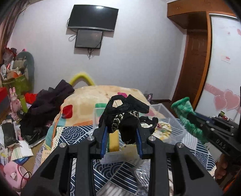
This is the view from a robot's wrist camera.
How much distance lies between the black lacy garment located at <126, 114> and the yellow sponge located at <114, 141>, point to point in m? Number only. 0.160
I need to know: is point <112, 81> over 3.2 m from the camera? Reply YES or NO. NO.
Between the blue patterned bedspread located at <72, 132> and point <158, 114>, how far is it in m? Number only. 0.325
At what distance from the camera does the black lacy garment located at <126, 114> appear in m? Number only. 0.103
